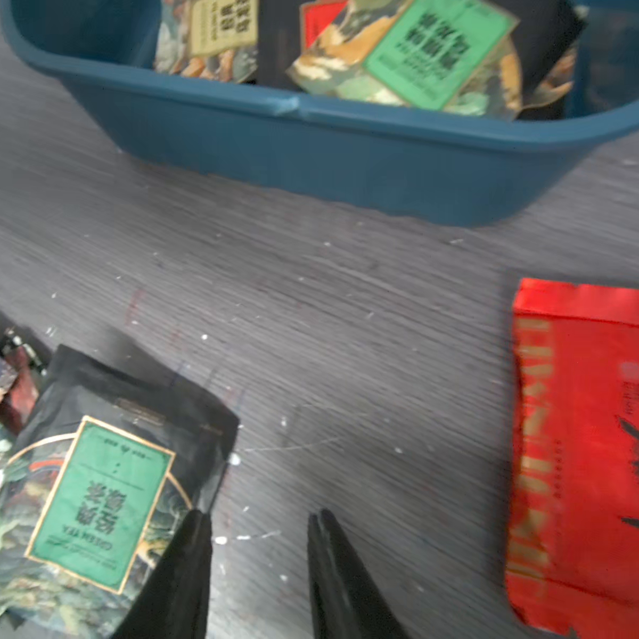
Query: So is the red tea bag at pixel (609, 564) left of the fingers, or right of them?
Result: Right.
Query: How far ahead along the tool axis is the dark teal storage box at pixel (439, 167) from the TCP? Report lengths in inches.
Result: 2.3 in.
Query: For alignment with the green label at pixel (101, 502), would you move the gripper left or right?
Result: Left.
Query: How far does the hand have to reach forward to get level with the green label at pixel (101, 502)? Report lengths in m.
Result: 0.024 m.
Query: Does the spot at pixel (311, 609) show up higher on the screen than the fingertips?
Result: No.
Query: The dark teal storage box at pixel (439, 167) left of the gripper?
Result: No.
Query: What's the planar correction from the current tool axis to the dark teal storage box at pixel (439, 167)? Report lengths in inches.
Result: 2.1 in to the right, then 3.1 in up.
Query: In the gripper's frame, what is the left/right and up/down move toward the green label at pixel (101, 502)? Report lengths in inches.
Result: 2.3 in to the left, then 0.9 in down.
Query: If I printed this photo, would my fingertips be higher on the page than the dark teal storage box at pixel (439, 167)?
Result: No.
